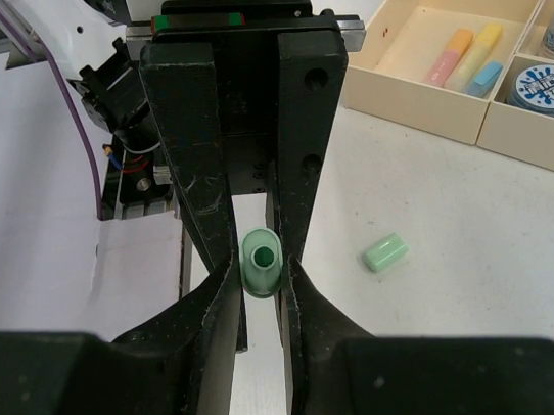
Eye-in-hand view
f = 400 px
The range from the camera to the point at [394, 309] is 0.380 meters.
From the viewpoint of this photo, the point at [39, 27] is 0.380 meters away.
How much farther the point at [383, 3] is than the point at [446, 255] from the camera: 0.102 meters.
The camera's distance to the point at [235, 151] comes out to 0.174 meters.
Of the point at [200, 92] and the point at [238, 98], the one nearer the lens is the point at [200, 92].
